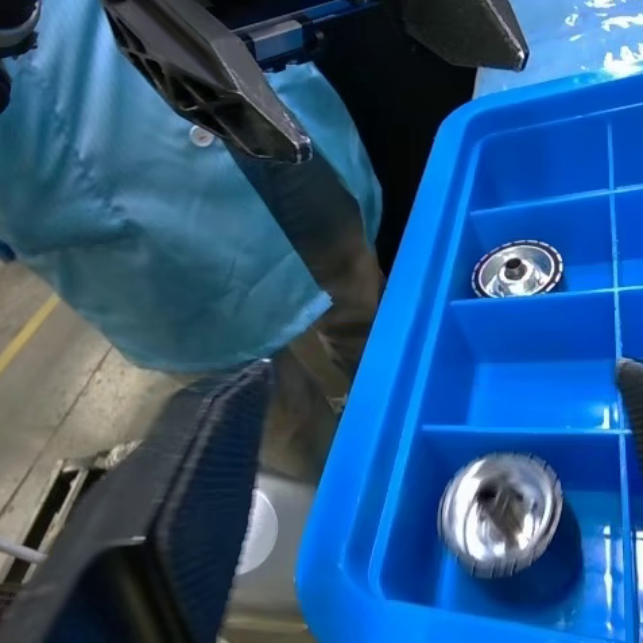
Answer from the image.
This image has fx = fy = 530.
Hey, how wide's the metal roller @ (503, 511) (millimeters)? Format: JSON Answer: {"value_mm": 35}
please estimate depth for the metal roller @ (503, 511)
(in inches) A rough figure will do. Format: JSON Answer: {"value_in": 6}
